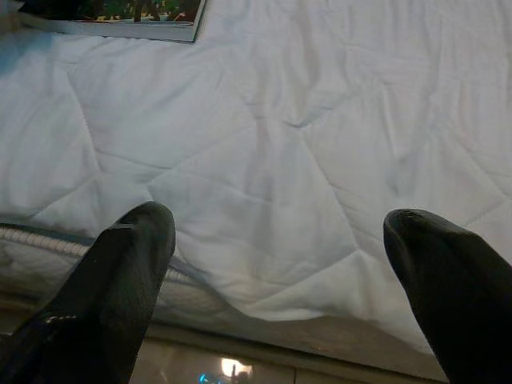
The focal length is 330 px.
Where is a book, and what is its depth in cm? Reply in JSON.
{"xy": [171, 20], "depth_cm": 25.9}
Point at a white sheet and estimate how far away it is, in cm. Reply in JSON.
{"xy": [310, 118], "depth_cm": 23.5}
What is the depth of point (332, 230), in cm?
21.7
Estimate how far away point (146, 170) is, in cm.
22.8
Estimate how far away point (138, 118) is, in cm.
23.6
